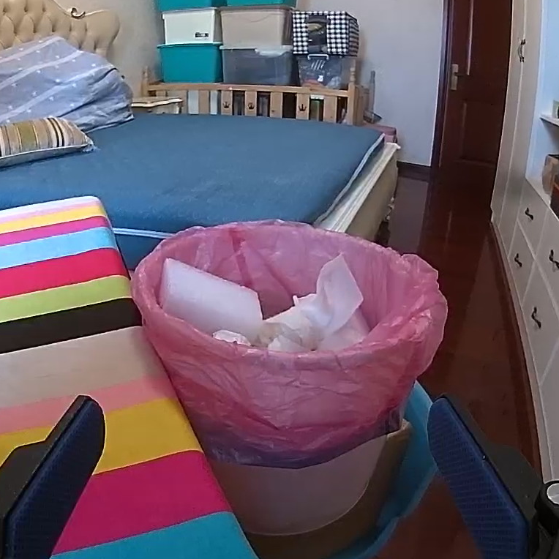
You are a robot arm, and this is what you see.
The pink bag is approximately 19.2 centimetres in width.
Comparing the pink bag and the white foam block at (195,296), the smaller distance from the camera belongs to the pink bag.
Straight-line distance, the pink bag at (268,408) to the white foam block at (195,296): 13.6 centimetres.
